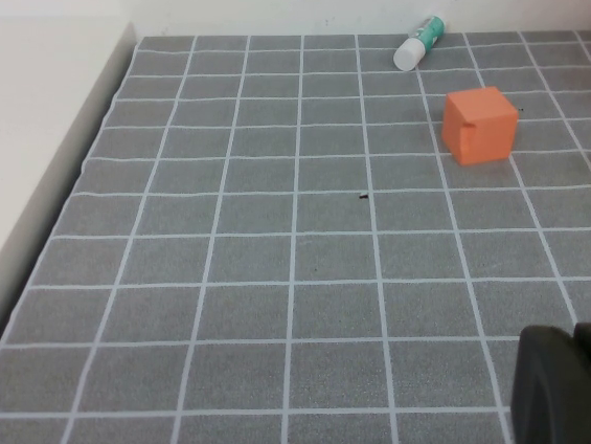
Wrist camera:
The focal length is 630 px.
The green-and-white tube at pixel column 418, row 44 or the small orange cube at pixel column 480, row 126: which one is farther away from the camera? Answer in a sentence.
The green-and-white tube, it's more distant.
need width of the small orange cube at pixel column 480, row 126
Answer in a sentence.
My estimate is 2.0 inches.
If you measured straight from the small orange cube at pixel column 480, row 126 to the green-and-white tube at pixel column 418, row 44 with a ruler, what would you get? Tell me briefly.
roughly 5.5 inches
